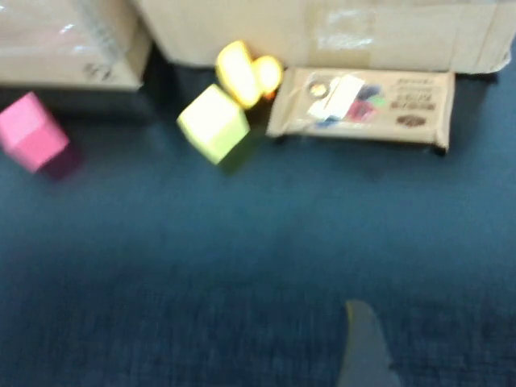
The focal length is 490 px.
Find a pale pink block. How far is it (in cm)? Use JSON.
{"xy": [33, 139], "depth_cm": 41.7}
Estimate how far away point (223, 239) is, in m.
0.38
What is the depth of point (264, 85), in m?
0.40
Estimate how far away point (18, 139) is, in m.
0.41
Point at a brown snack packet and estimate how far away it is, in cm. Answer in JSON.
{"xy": [401, 106], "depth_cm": 37.4}
